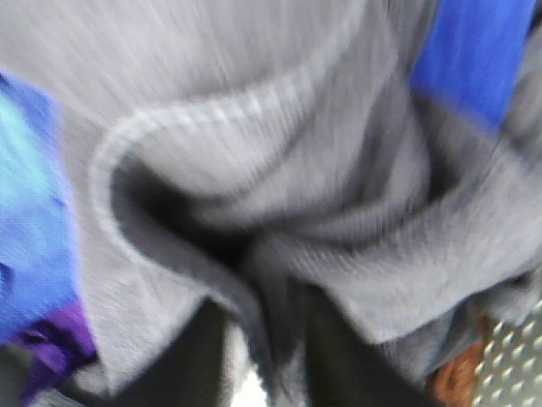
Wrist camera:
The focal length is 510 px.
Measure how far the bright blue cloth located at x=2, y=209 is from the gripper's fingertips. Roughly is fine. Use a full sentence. Distance from the claw tips to the bright blue cloth located at x=2, y=209 is estimated at 6 inches.
